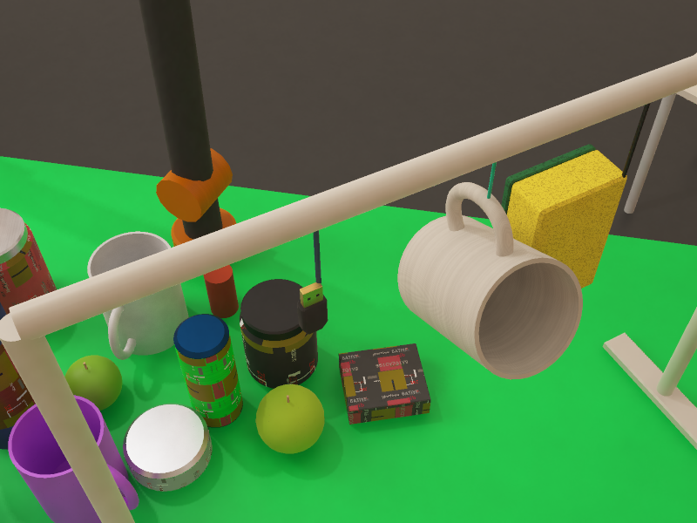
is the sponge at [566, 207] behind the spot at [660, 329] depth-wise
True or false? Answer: false
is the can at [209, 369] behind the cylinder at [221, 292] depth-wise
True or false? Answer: false
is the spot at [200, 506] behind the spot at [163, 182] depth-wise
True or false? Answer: false
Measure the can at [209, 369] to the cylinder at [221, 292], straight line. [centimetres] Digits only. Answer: 16.1
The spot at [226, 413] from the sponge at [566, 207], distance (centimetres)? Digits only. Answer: 45.8
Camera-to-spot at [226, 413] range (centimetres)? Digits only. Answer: 83.0
